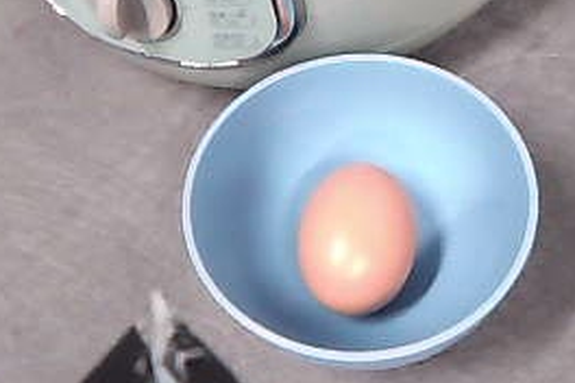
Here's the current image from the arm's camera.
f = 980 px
Find the true width of the brown egg at pixel <358, 238>. I need it in inches.
The brown egg at pixel <358, 238> has a width of 1.7 inches.
